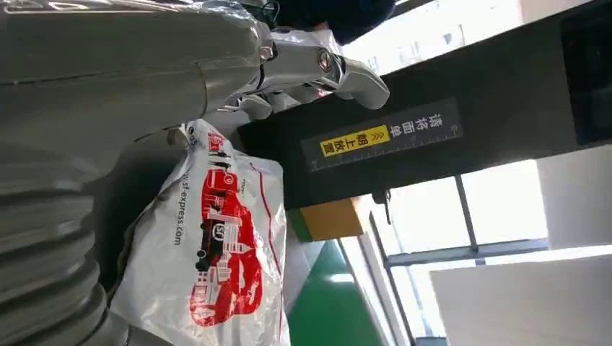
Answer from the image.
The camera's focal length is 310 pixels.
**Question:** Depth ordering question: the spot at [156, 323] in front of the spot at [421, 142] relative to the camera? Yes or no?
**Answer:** yes

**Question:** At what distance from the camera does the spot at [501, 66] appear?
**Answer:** approximately 0.347 m

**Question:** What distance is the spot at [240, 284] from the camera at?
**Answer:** approximately 0.289 m

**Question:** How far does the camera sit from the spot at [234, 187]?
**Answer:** approximately 0.313 m

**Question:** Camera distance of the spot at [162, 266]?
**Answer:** approximately 0.254 m

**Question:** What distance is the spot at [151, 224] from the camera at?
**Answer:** approximately 0.259 m

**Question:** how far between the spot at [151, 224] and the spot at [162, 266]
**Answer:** approximately 0.036 m

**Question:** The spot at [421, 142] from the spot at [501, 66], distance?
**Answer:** approximately 0.123 m

